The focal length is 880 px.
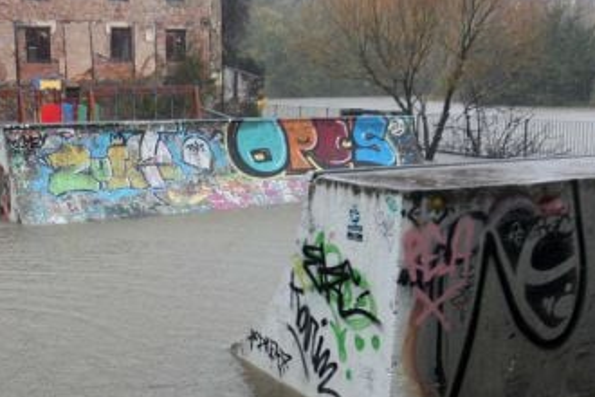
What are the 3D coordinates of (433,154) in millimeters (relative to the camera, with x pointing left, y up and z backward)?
(-3250, 1049, -22022)

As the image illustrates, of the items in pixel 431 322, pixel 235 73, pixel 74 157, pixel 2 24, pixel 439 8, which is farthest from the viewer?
pixel 235 73

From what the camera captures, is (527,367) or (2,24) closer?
(527,367)

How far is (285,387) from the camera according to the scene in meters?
6.33

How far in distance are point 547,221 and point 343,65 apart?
22.0 meters

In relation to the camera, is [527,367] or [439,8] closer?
[527,367]

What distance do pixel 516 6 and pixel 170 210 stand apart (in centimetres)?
1198

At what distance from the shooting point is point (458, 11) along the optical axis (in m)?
21.5

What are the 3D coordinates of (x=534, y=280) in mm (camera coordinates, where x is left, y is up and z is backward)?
(-1521, -541, -5908)

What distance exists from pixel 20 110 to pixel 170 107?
7.88m

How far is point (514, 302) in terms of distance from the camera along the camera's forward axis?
583cm

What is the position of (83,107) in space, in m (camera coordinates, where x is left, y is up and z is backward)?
(8.04, 3.43, -32.49)

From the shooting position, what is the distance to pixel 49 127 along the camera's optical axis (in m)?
13.6

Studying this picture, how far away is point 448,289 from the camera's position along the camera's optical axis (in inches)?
217

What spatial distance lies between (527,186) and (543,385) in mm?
1360

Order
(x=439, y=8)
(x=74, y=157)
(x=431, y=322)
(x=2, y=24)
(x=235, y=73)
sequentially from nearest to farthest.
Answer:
1. (x=431, y=322)
2. (x=74, y=157)
3. (x=439, y=8)
4. (x=2, y=24)
5. (x=235, y=73)

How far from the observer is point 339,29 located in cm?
2457

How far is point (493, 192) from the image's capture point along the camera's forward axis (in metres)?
5.69

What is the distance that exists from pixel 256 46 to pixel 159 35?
2590 cm

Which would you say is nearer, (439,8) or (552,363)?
(552,363)

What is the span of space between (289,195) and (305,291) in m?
9.81

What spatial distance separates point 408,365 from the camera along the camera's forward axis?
5.42 m

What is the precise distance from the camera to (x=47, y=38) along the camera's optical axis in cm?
3526
